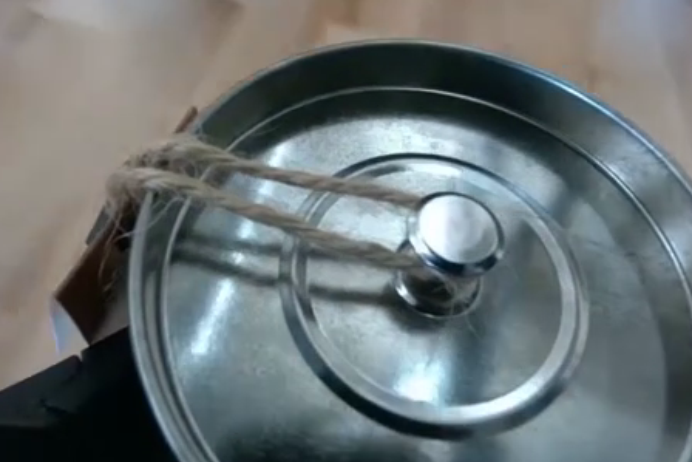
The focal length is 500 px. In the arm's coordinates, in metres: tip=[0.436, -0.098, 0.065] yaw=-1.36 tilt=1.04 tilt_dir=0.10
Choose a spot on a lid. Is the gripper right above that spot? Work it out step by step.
Lid: pixel (447, 268)
Spot straight below the gripper: (390, 314)
Gap right in the picture ~ 0.002 m
Gap up in the picture ~ -0.009 m, after correcting for the viewing angle (in raw pixels, the point is above the landing spot)
Picture right, in the arm's axes = (cos(yaw), sin(yaw)) = (cos(-1.36), sin(-1.36)) = (0.209, -0.978)
Picture up, in the arm's axes = (-sin(yaw), cos(yaw)) = (0.978, 0.209)
Move = gap right * picture right + gap up * picture up = 0.002 * (0.209, -0.978) + (-0.009) * (0.978, 0.209) = (-0.008, -0.004) m
Goal = tip + move = (0.436, -0.098) + (-0.008, -0.004) = (0.428, -0.102) m
Length of the move = sqrt((-0.008)**2 + (-0.004)**2) = 0.009 m
Lined up (within 0.02 m)? 0.009 < 0.02, so yes
